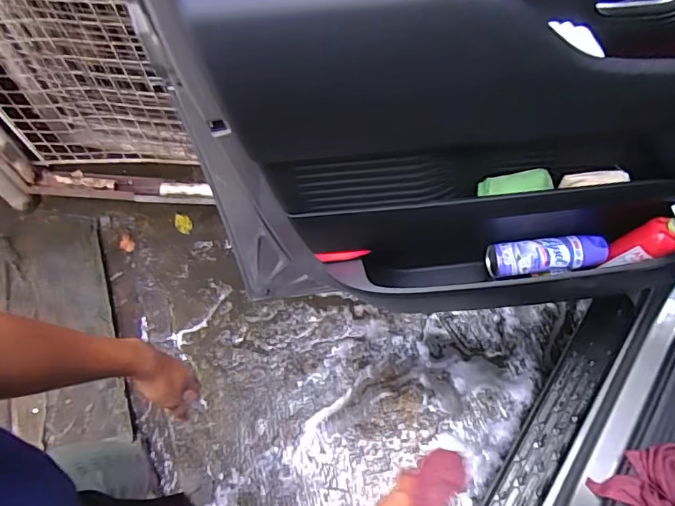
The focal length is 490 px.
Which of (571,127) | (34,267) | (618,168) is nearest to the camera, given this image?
(571,127)

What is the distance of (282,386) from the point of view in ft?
4.597

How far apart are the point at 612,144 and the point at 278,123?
48.2cm

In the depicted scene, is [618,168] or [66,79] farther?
[66,79]

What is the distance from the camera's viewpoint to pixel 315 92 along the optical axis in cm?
57.8

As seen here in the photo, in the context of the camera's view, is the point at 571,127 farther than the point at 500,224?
No

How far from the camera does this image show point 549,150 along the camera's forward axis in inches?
27.97

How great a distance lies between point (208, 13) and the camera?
48.2cm

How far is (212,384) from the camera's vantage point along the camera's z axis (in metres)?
1.418

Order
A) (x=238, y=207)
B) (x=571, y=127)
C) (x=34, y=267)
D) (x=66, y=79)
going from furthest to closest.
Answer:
(x=34, y=267) > (x=66, y=79) > (x=238, y=207) > (x=571, y=127)

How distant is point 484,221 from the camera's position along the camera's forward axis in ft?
2.656

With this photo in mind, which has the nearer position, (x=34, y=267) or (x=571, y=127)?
(x=571, y=127)

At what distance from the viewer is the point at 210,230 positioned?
1.679 meters

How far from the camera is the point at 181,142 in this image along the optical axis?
63.47 inches

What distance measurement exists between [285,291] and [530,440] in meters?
0.654

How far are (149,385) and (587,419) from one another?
0.957 meters

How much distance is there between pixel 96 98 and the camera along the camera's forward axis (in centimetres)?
148.3

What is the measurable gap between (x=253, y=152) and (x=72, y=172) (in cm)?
128.5

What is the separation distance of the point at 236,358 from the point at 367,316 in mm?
408

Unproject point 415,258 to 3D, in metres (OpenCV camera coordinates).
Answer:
(0.154, 0.011, 0.961)

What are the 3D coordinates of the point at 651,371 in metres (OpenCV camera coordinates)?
(0.690, 0.261, 1.063)

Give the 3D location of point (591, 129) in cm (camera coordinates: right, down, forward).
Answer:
(33.1, -16.1, 63.4)

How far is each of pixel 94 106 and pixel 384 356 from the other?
3.792ft
